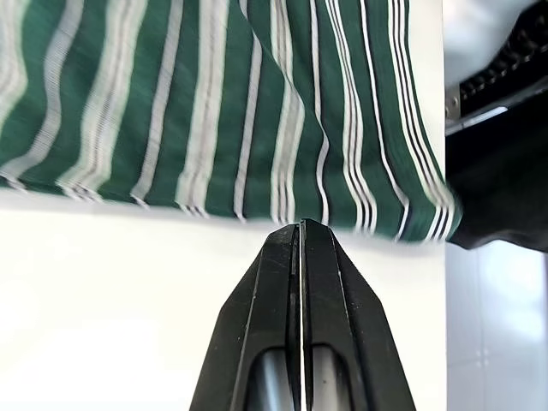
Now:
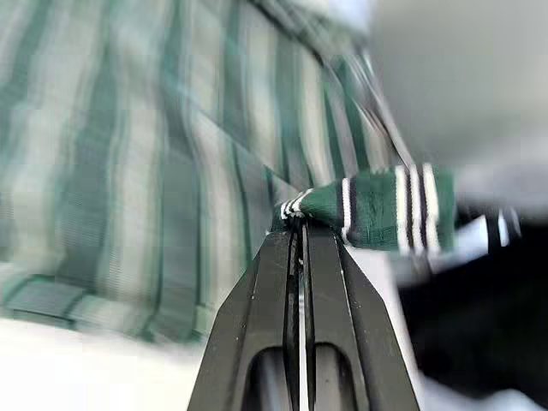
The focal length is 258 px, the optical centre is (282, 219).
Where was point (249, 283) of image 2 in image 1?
on the gripper
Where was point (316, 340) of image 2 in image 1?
on the gripper
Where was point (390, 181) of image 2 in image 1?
moved
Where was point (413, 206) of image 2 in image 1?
moved
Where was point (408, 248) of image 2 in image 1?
moved
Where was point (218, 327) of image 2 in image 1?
on the gripper
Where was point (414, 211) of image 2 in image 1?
moved
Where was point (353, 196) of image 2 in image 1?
moved
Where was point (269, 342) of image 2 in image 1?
on the gripper
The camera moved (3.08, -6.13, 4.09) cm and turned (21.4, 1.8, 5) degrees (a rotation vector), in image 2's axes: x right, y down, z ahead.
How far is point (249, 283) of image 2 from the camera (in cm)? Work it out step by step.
In image 1: it moves with the camera, so can't triangulate
Depth: about 6.7 cm
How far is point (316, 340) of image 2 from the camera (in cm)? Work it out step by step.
In image 1: it moves with the camera, so can't triangulate
Depth: about 5.4 cm
